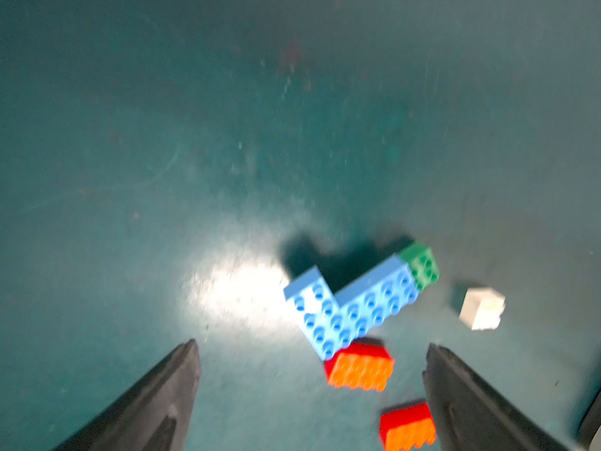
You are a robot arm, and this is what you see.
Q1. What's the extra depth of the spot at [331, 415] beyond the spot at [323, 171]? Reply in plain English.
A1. 3.3 inches behind.

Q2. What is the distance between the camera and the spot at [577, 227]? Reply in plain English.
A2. 10.9 inches from the camera.

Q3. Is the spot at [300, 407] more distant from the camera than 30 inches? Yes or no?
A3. No

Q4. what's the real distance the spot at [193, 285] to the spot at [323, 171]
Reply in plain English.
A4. Just about 5.4 inches.

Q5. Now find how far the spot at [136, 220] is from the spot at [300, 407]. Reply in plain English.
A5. About 9.3 inches.

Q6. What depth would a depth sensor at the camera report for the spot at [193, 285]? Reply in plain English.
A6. 8.3 inches.

